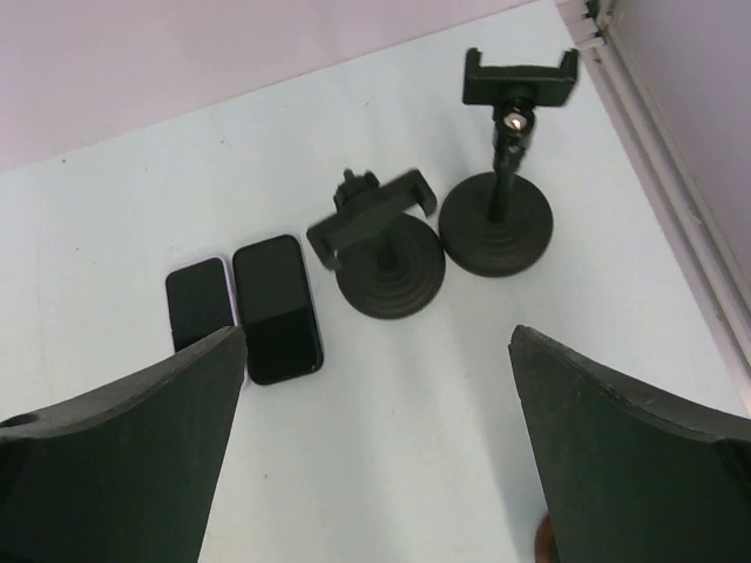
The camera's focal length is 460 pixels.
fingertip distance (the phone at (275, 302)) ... 340 millimetres
